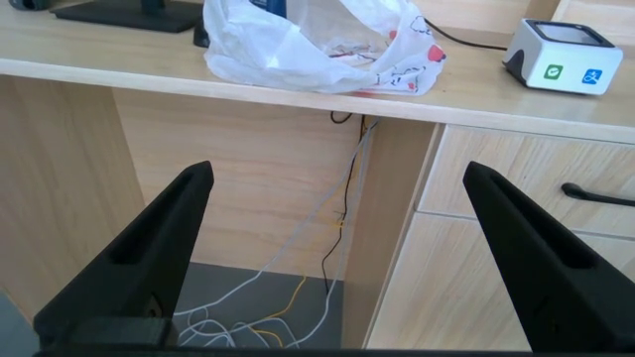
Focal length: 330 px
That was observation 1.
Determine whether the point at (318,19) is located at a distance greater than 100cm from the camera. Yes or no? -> No
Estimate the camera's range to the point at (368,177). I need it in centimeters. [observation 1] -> Approx. 88.5cm
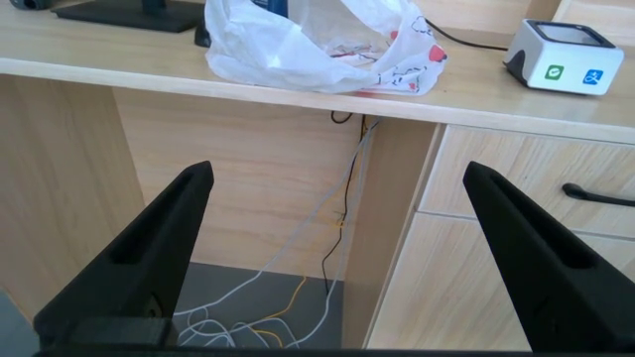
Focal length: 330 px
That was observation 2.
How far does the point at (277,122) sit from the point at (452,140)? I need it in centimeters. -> Approx. 60.9cm
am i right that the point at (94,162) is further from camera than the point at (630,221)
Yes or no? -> Yes
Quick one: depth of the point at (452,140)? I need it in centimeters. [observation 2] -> Approx. 36.6cm
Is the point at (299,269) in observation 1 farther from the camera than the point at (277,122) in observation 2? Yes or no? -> Yes
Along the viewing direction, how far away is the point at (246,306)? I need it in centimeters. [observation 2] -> Approx. 115.7cm
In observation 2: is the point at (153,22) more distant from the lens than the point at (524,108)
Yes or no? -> Yes
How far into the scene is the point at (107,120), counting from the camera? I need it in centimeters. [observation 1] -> Approx. 90.2cm
